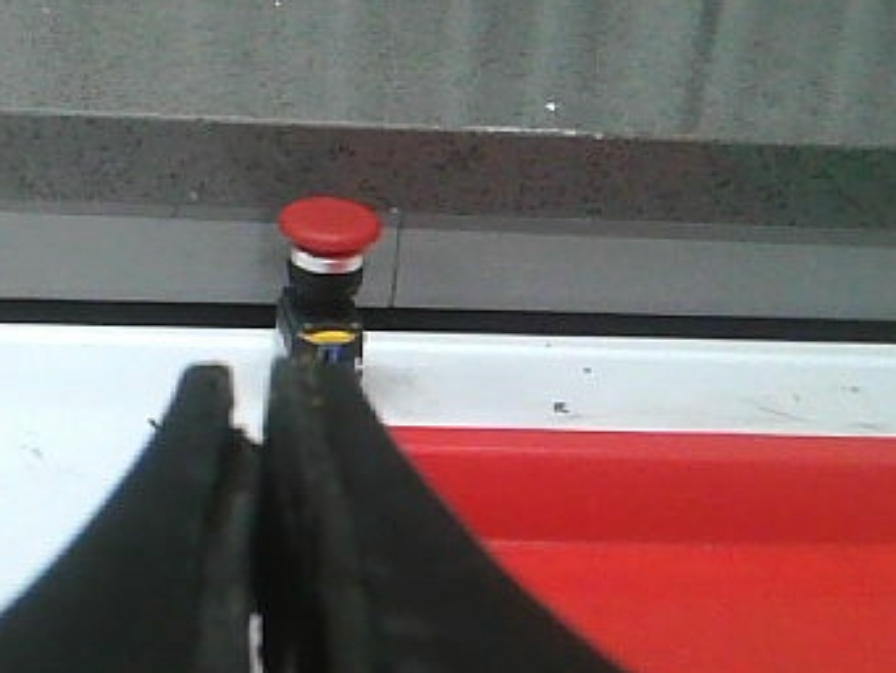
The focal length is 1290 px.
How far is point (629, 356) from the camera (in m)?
0.56
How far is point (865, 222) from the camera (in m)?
0.56
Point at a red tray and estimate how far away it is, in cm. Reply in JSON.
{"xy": [881, 608], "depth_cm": 40.4}
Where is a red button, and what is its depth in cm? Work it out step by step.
Location: (327, 227)
Edge pixels: (282, 227), (382, 227)
Size in the image = 382 - 282 = 100 px
True size: about 3.7 cm
Distance from the camera = focal length * true size / size in the image = 1290 * 3.7 / 100 = 47.7 cm
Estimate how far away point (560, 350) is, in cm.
55.9
